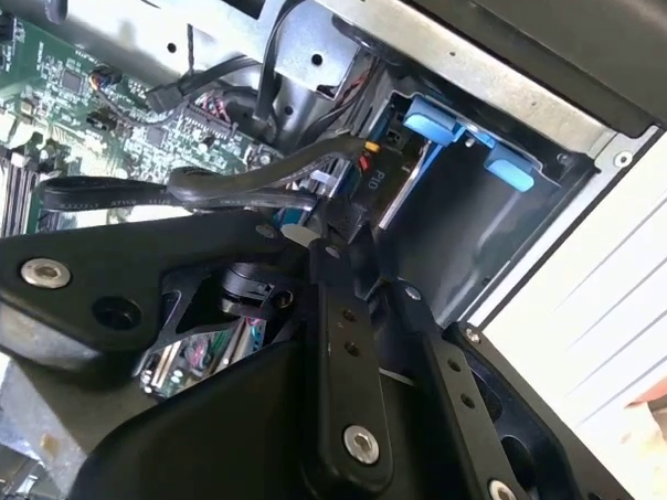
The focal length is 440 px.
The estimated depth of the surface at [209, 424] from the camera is 63 millimetres.
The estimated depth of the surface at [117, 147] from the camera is 295 millimetres.
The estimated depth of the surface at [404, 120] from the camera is 139 millimetres.
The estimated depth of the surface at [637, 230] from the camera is 322 millimetres.
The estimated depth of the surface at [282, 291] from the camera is 108 millimetres.
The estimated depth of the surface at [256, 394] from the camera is 72 millimetres.
